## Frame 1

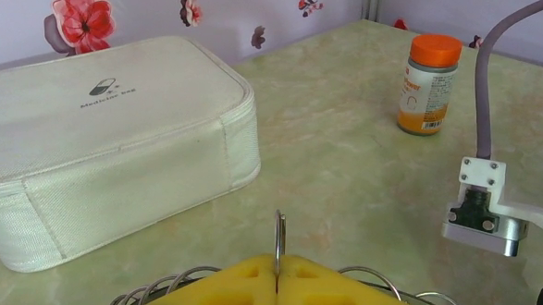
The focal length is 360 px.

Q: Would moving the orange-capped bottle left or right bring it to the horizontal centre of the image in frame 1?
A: Left
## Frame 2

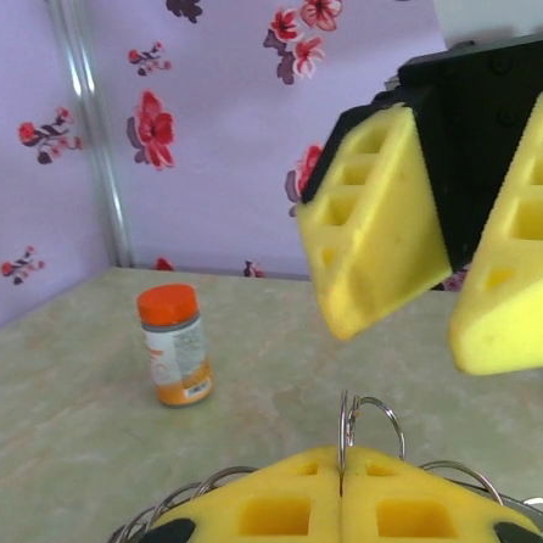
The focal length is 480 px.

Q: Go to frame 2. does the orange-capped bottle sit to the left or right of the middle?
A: Left
